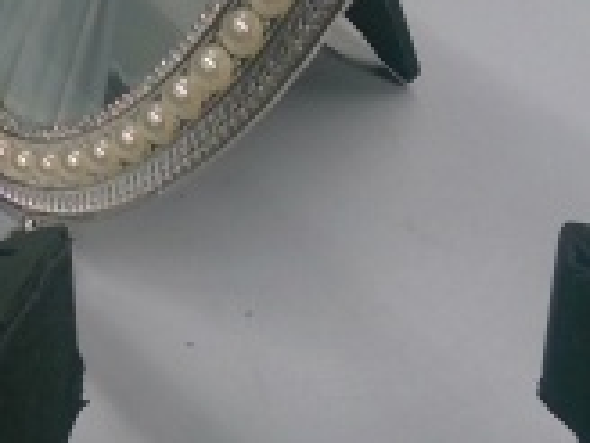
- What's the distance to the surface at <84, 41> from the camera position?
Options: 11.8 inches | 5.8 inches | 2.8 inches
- 5.8 inches
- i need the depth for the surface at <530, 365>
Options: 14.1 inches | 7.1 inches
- 7.1 inches
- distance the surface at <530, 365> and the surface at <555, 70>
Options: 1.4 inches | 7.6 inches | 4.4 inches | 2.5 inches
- 4.4 inches
